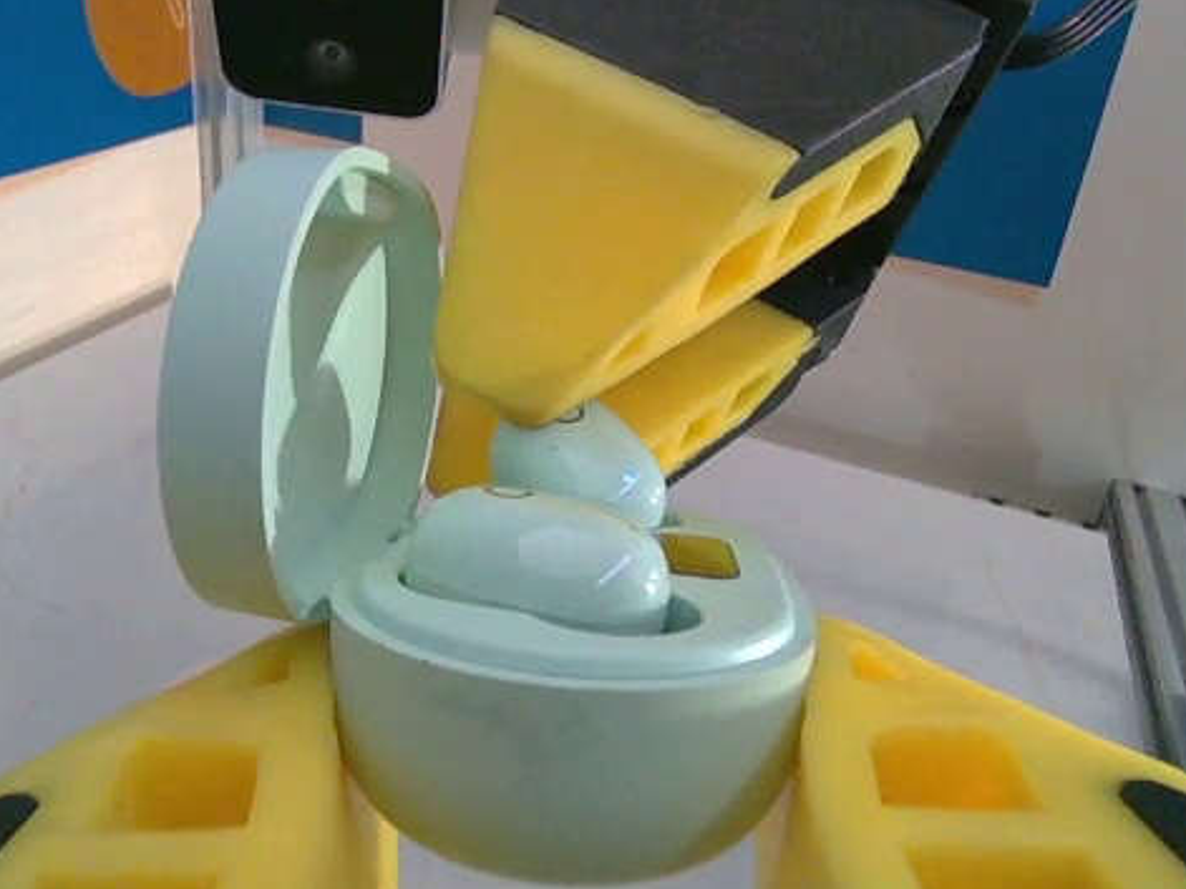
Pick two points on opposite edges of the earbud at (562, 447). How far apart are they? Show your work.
Real size: about 1.8 cm
Edge pixels: (500, 428), (663, 478)
Apparent size = sqrt((663 - 500)^2 + (478 - 428)^2) = 170 px
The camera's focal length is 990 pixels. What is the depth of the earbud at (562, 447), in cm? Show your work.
Distance from the camera = focal length * real size / apparent size = 990 * 1.8 / 170 = 10.5 cm
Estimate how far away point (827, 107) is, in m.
0.101
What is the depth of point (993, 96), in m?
0.627
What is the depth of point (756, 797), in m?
0.075
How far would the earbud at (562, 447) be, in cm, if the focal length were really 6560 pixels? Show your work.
Distance from the camera = focal length * real size / apparent size = 6560 * 1.8 / 170 = 69.5 cm
